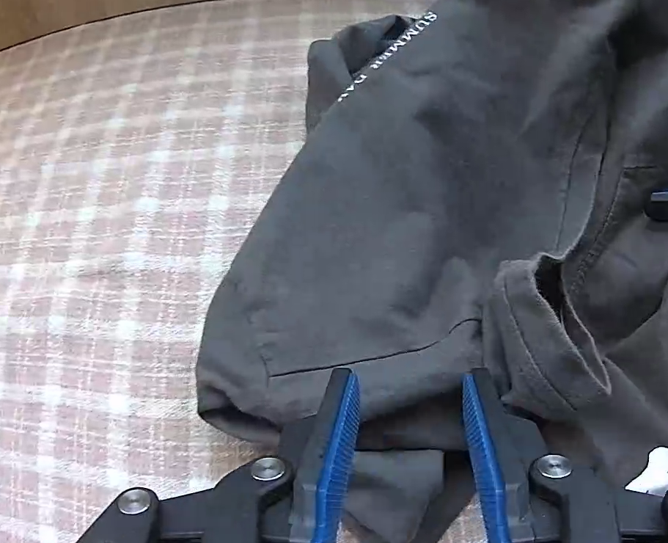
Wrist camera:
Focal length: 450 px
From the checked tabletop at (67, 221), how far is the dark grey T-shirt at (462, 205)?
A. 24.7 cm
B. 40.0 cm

A

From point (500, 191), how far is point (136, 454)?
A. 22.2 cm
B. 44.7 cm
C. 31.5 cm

A

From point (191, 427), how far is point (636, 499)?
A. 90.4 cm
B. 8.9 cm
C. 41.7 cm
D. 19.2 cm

D

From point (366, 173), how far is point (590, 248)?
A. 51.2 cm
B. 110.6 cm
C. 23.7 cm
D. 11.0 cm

D

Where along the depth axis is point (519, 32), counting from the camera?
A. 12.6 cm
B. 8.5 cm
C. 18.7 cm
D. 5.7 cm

C

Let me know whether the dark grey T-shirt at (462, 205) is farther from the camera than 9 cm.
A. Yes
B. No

A

